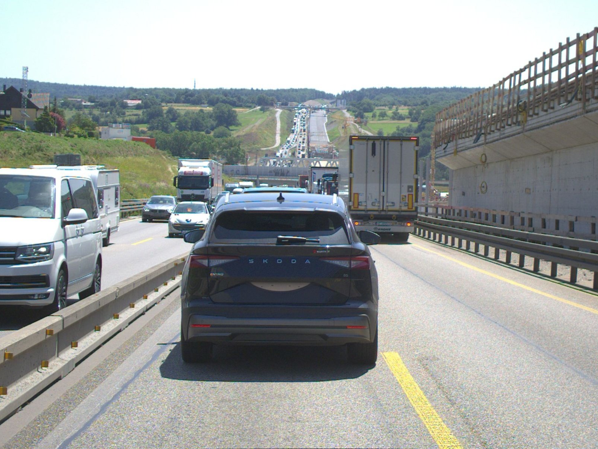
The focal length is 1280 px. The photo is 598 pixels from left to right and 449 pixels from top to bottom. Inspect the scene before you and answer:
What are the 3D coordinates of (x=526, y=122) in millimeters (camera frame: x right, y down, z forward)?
(8645, -3839, 48559)

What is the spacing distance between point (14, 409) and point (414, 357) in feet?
16.6

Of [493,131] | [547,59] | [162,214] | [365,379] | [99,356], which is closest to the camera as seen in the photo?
[365,379]

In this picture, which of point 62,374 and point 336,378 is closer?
point 62,374

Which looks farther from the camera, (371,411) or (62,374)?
(62,374)

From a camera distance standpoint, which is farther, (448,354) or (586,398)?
(448,354)

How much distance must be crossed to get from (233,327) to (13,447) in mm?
3154

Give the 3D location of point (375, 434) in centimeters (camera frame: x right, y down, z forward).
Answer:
(51, 139, 857)

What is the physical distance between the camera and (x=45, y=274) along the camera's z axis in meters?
16.0

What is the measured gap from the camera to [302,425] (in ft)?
28.6

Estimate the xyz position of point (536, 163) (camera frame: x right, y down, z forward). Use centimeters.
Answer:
(982, -249, 5284)

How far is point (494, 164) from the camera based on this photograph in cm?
6497

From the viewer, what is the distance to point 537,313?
59.7ft

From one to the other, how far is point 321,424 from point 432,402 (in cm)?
132

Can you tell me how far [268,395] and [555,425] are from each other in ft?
7.75

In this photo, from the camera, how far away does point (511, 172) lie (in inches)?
2333

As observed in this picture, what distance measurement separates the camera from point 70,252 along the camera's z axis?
53.5 feet

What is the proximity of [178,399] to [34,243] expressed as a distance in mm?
6417

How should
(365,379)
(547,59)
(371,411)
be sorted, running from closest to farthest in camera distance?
(371,411)
(365,379)
(547,59)

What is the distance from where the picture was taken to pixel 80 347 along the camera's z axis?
38.7 ft

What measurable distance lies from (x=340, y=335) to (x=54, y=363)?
238 cm

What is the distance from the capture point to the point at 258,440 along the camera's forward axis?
8.19 metres

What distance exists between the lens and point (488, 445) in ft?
26.8
